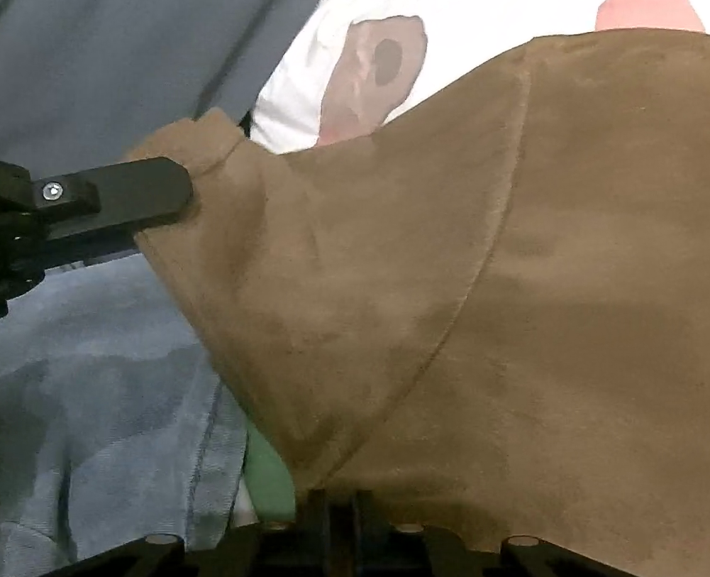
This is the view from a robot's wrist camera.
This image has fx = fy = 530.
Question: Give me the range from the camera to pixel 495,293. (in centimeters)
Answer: around 18 centimeters

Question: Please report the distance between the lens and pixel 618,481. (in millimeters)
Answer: around 127 millimeters

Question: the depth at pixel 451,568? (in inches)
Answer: around 3 inches

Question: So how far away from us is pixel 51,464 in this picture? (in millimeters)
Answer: around 202 millimeters

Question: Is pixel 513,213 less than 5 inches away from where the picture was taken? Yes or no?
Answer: no

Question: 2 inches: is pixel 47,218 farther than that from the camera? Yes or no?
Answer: yes

